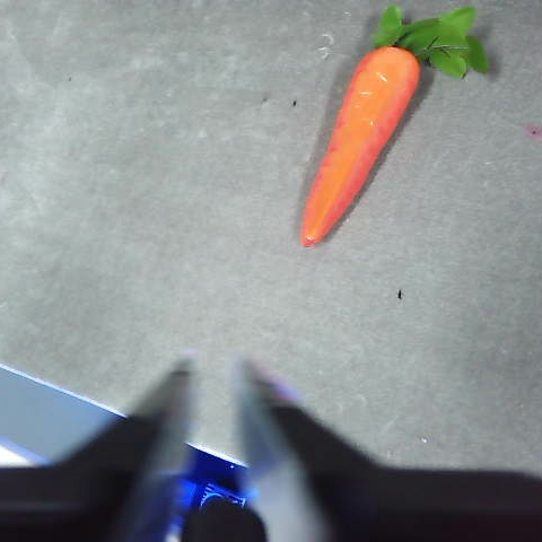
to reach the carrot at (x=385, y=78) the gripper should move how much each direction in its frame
Travel 110mm to the right, 68mm up and 235mm forward.
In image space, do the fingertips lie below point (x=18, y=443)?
No.
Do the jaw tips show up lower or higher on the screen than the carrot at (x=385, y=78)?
In the picture, the jaw tips appear lower than the carrot at (x=385, y=78).
